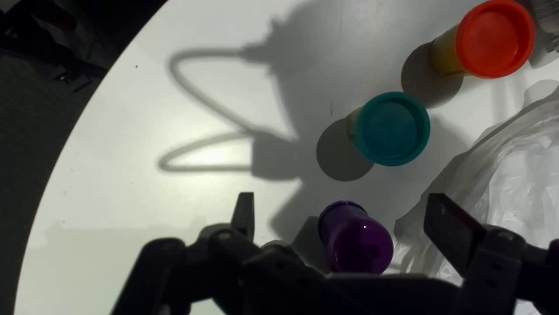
the teal-lidded cup located at (392, 129), width
[cm]
It measures about 5.1 cm.
So how far away from us is the red-orange-lidded cup located at (495, 39) in this picture? [cm]
Around 21.9 cm.
How far does the teal-lidded cup located at (392, 129) lie from the point of view of this shot? [cm]
The depth is 22.1 cm.
Report the depth value at the purple container. [cm]
22.1 cm.
